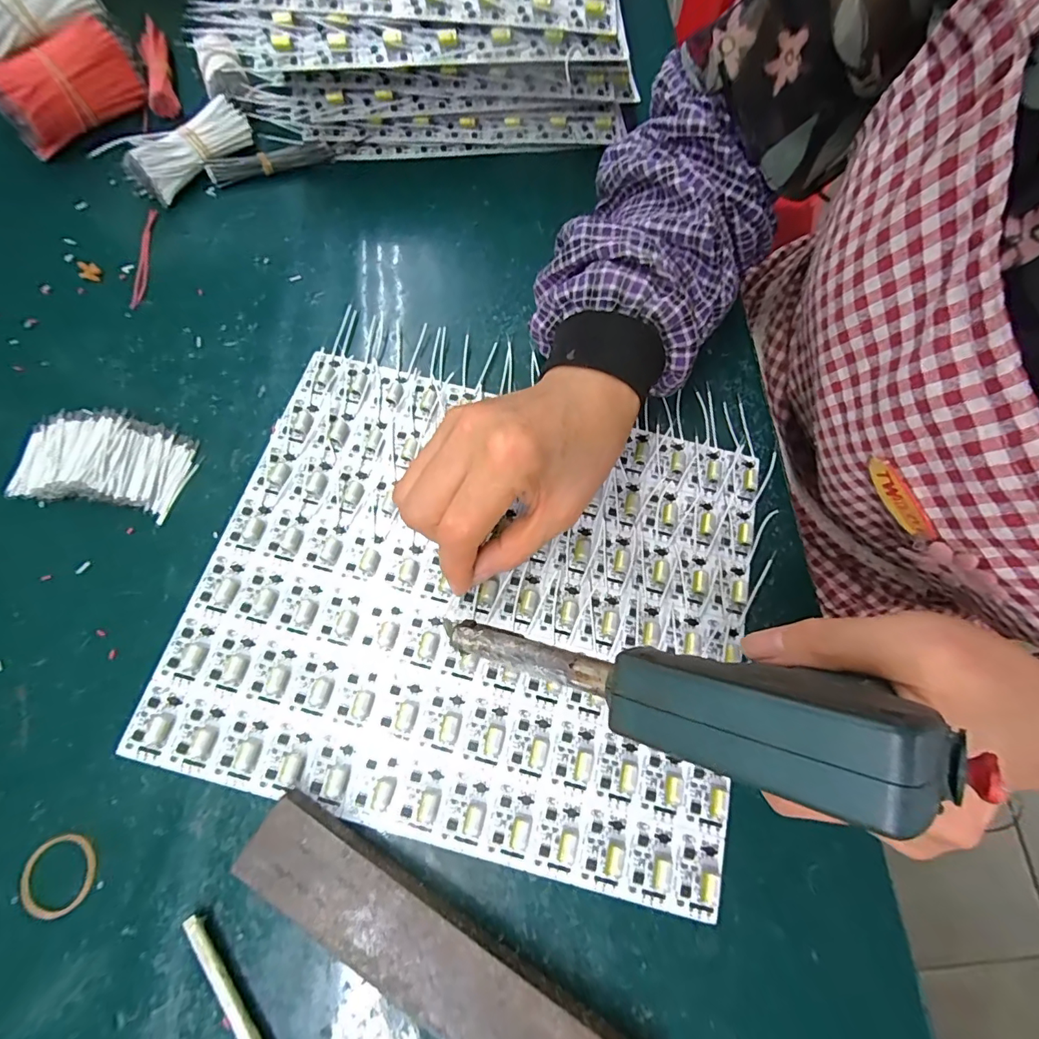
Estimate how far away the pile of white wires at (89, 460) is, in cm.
27.2
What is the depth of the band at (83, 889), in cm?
20.9
